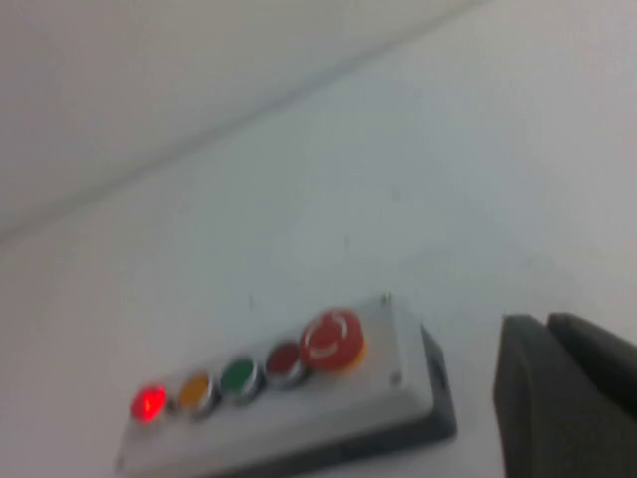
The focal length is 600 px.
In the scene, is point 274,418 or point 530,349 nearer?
point 530,349

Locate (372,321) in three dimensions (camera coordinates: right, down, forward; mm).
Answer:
(36, 43, 345)

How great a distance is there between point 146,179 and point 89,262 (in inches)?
6.63

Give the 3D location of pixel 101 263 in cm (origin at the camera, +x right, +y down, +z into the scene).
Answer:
(-28.2, 2.4, 81.4)

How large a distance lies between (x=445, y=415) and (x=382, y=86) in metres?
0.463

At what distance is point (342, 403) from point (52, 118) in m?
0.707

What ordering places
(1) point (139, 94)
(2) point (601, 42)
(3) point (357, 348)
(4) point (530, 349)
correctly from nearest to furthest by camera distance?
1. (4) point (530, 349)
2. (3) point (357, 348)
3. (2) point (601, 42)
4. (1) point (139, 94)

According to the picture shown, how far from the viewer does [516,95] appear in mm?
543

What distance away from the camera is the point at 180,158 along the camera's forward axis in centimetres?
90.8

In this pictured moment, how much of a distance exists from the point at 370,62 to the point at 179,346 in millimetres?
428

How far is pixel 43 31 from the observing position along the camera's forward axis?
76.5 cm

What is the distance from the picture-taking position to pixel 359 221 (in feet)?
1.786

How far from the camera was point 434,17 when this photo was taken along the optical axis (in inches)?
29.20

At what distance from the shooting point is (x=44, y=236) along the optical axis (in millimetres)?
1039

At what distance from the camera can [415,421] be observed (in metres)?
0.327

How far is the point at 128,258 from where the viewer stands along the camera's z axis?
2.541 ft
